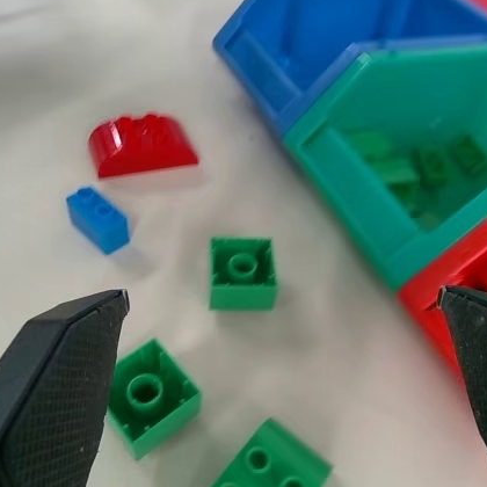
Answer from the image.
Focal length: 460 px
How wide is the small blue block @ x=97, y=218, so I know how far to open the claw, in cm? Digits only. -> 2.0
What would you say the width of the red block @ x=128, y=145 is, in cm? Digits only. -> 3.3
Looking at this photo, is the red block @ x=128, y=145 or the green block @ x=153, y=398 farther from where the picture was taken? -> red block
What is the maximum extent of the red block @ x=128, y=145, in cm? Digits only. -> 5.5
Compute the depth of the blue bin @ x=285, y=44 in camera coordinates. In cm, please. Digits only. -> 33.9
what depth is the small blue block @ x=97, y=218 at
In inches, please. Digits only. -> 8.7
